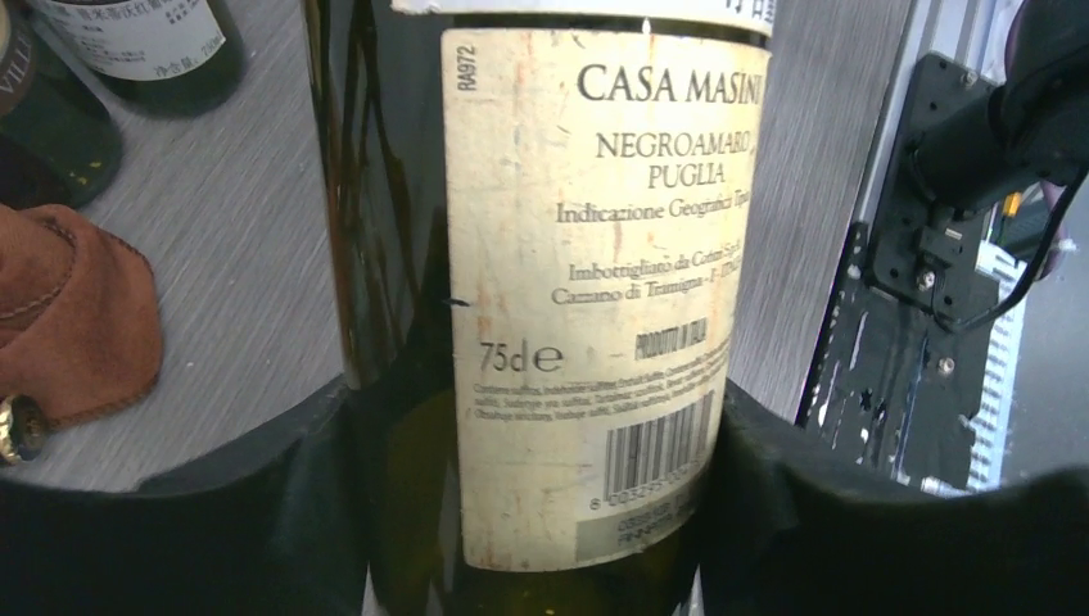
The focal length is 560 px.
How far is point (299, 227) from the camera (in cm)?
29.4
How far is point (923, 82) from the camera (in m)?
0.394
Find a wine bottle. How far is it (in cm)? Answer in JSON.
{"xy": [58, 128], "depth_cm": 23.9}
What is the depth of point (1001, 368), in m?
0.352
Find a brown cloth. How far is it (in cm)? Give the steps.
Pixel: (81, 330)
Opposite edges: (81, 216), (81, 422)
Size in the image = 422 − 216 = 206 px
Physical size ≈ 9.5 cm
Depth = focal length × physical size ÷ size in the image = 560 × 9.5 ÷ 206 = 25.8 cm
